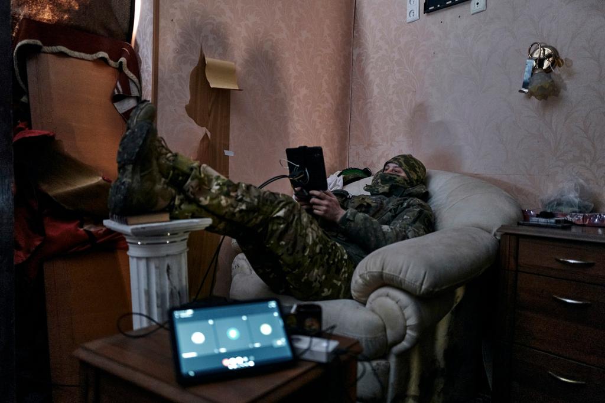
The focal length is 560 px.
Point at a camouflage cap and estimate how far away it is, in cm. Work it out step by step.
Pixel: (396, 180)
Edge pixels: (366, 190), (423, 165)
Size in the image = sqrt((423 - 366)^2 + (190 - 165)^2) = 62 px
Actual size: about 28.4 cm
Depth = focal length * actual size / size in the image = 560 * 28.4 / 62 = 256.5 cm
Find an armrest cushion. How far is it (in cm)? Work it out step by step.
Pixel: (426, 262)
Edge pixels: (351, 282), (497, 246)
Size in the image = sqrt((497 - 351)^2 + (282 - 246)^2) = 150 px
Actual size: about 48.5 cm
Depth = focal length * actual size / size in the image = 560 * 48.5 / 150 = 181.1 cm
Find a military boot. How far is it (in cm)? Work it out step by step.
Pixel: (140, 169)
Edge pixels: (137, 215), (143, 101)
Size in the image = sqrt((143 - 137)^2 + (215 - 101)^2) = 114 px
Actual size: about 31.0 cm
Depth = focal length * actual size / size in the image = 560 * 31.0 / 114 = 152.3 cm
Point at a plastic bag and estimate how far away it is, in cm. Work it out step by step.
Pixel: (569, 198)
Edge pixels: (540, 203), (591, 195)
Size in the image = sqrt((591 - 540)^2 + (203 - 195)^2) = 52 px
Actual size: about 20.7 cm
Depth = focal length * actual size / size in the image = 560 * 20.7 / 52 = 222.9 cm
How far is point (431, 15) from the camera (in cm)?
289.9
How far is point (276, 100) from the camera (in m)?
2.925
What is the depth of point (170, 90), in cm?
248.3
